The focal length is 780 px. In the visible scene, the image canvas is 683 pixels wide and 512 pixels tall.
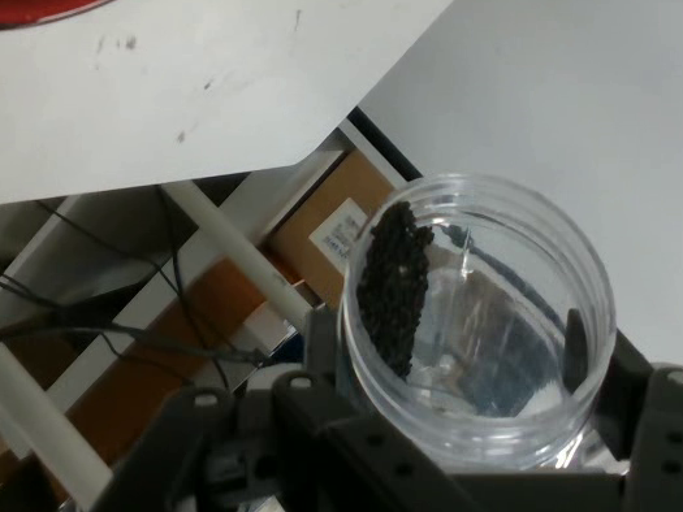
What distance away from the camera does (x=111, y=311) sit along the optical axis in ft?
5.85

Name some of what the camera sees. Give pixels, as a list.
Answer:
- jar [484,332]

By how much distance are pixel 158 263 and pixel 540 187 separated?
1.04 meters

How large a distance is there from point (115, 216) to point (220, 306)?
1.072ft

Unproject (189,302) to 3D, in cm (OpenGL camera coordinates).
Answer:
(-24.0, -7.3, -123.8)

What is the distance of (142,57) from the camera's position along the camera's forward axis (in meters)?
0.38

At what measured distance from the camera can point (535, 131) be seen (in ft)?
3.32

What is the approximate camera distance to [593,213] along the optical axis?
1013mm

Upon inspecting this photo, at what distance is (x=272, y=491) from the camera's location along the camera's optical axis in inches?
5.81

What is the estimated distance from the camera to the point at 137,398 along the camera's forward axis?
4.190 ft

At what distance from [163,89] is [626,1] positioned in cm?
67.5

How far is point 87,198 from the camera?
4.199 ft

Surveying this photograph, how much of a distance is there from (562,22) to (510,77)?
0.09 metres

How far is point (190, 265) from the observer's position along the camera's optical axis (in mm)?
1215

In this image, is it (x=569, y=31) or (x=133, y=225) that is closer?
(x=569, y=31)

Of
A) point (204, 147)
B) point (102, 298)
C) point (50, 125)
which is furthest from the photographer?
point (102, 298)

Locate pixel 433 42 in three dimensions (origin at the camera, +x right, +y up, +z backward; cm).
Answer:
(12.2, 28.4, -104.6)
